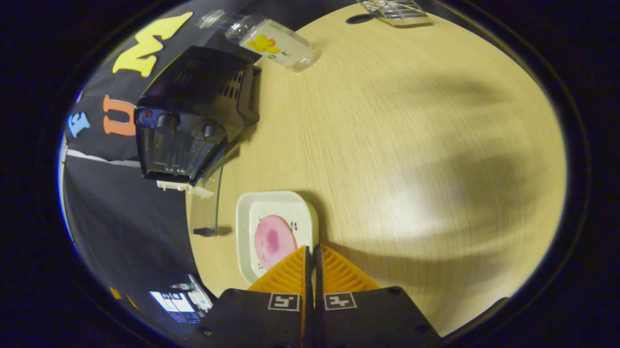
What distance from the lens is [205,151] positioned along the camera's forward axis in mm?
287

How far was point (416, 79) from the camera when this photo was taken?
0.347 feet

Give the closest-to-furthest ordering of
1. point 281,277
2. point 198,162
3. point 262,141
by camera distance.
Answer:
point 281,277, point 262,141, point 198,162

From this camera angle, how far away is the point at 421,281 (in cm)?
8.0

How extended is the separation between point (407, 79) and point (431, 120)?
0.051m

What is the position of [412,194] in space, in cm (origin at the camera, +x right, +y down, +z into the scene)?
(7.1, 1.6, 10.3)

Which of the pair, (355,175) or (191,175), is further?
(191,175)

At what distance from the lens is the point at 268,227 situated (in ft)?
0.600

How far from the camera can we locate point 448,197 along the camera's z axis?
0.085m

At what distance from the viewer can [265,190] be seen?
8.46 inches

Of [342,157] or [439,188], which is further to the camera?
[342,157]

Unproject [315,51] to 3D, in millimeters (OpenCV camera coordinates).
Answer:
(8, -194, 179)

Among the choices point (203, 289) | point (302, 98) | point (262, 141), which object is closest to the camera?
point (302, 98)

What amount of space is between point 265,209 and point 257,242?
0.049m

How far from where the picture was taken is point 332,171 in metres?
0.152

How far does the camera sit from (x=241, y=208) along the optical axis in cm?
21.1

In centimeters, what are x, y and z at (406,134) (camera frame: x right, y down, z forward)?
(7.3, -3.5, 11.2)

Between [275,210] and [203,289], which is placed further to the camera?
[203,289]

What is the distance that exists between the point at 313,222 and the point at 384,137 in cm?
9.7

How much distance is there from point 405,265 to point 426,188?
65 mm

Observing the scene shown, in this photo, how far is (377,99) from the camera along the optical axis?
5.16 inches

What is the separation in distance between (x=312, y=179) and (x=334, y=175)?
1.00 inches

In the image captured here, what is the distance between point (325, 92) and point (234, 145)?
190mm
